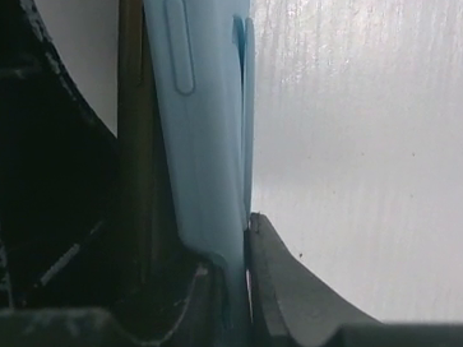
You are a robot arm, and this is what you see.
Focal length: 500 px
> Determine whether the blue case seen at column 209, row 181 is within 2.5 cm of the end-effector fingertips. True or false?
False.
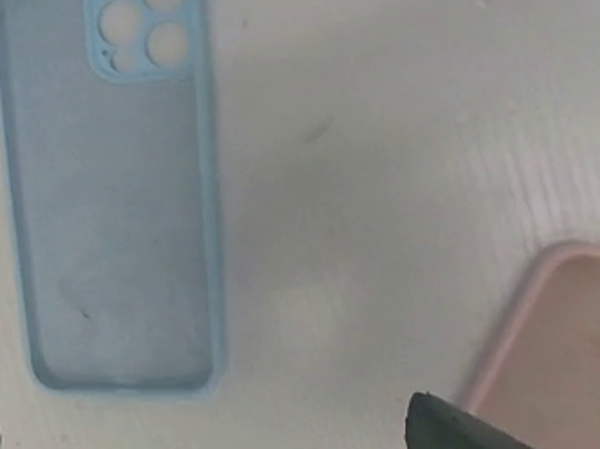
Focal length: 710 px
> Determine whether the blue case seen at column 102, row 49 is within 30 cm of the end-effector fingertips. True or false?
True.
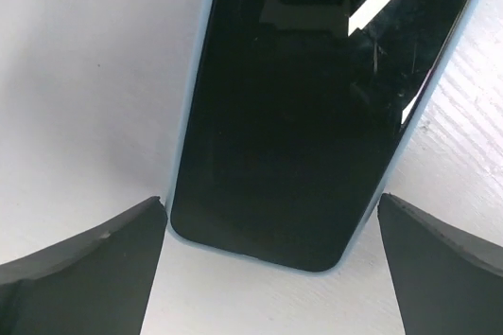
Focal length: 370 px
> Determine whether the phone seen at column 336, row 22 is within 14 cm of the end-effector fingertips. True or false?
True.
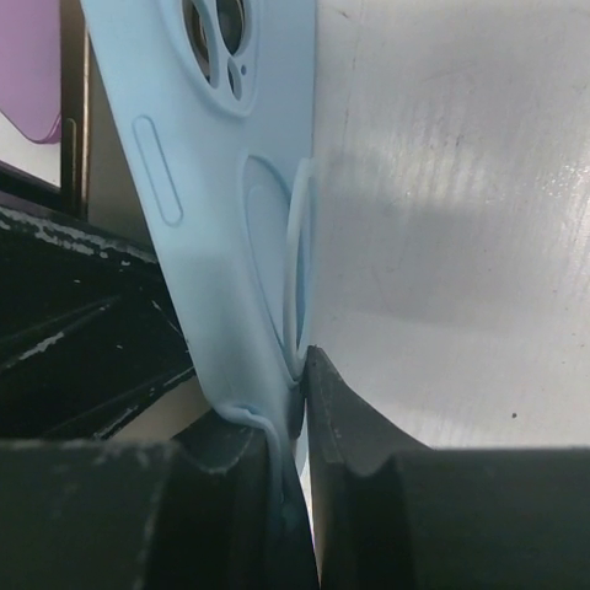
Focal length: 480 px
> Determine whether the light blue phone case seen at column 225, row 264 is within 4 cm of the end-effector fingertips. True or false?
False.
